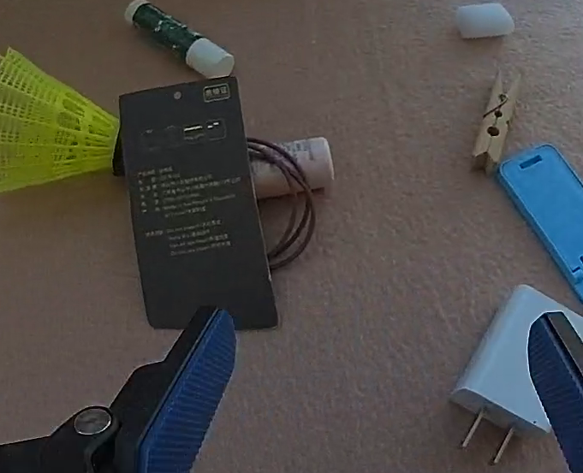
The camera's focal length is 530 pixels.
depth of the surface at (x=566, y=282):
19.9 centimeters
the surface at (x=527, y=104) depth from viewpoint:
24.1 centimeters
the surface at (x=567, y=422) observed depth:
8.7 centimeters
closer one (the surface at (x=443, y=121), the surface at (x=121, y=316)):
the surface at (x=121, y=316)
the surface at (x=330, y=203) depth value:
21.7 centimeters
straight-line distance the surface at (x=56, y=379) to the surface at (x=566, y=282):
20.9 centimeters
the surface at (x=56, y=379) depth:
18.5 centimeters
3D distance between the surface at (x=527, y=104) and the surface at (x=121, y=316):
21.4 centimeters
